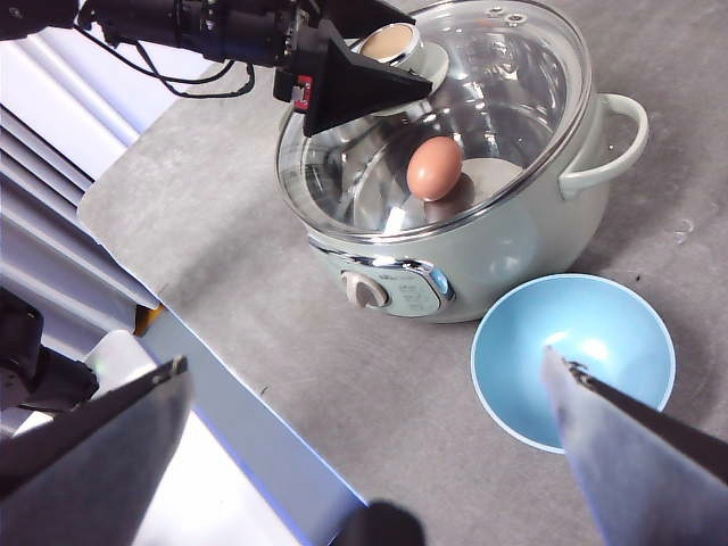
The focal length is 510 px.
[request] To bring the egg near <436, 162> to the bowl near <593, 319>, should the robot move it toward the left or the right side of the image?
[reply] right
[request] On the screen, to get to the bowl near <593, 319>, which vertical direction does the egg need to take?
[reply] down
